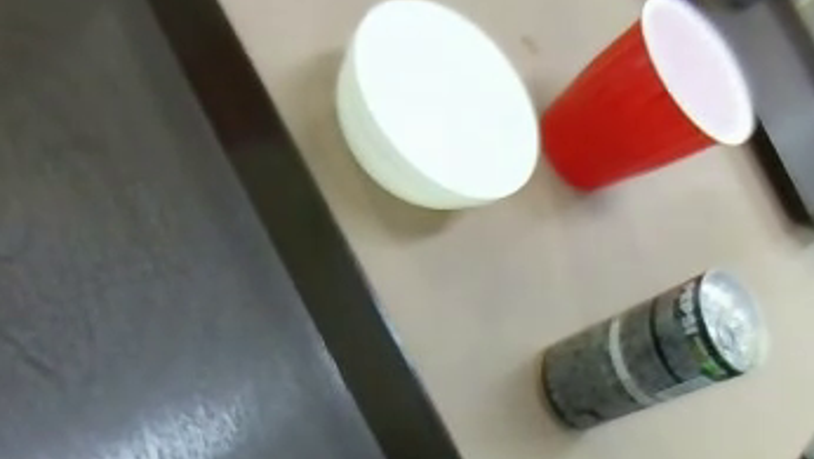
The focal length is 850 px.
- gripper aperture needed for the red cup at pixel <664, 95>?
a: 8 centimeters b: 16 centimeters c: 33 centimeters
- a: 8 centimeters
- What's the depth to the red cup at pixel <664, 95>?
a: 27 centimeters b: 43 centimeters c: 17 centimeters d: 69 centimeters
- b: 43 centimeters
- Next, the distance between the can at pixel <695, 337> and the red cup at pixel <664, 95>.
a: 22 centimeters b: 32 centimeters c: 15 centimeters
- c: 15 centimeters
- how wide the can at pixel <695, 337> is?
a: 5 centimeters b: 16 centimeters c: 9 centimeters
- a: 5 centimeters
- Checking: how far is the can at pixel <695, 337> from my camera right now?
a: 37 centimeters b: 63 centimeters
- a: 37 centimeters
